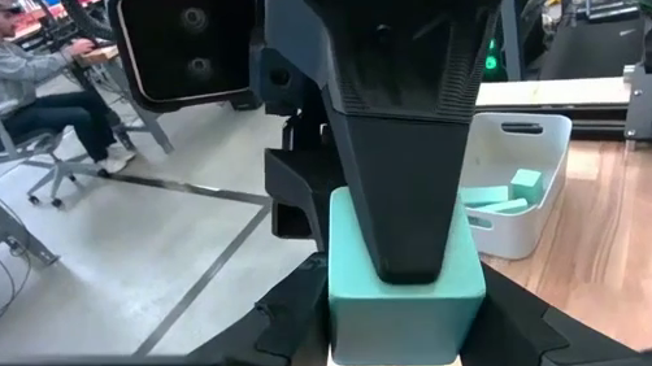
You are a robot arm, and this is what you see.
estimated depth of pixel (86, 60) (m):
3.10
larger camera distance pixel (509, 162) or pixel (194, 123):
pixel (194, 123)
closest between pixel (551, 120) and pixel (90, 164):
pixel (551, 120)
depth to pixel (183, 122) (m):
3.93
pixel (43, 179) distance from lens (m):
3.58
range pixel (194, 123) to pixel (90, 164) (m):
0.89
